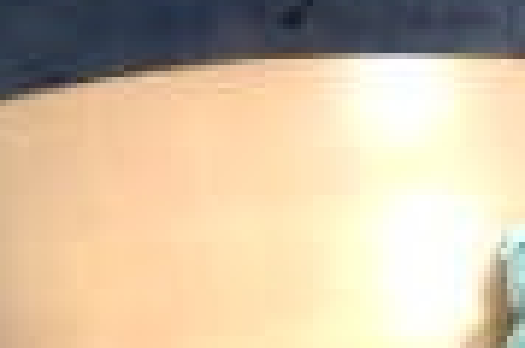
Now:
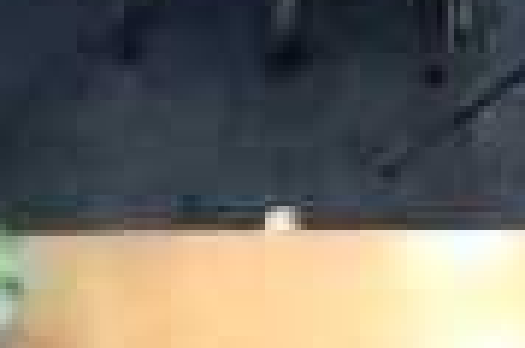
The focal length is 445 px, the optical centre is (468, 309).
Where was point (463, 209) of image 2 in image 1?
[381, 54]
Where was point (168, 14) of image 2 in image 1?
out of view
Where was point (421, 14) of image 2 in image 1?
out of view
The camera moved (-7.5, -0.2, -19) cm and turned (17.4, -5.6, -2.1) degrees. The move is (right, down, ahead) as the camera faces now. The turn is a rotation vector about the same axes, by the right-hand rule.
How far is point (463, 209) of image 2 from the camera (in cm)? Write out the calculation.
In image 1: (381, 54)
Lens distortion: too large to triangulate
Depth ~ 136.2 cm
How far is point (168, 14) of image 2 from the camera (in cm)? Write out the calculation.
In image 1: out of view, so can't triangulate
Depth ~ 113.7 cm
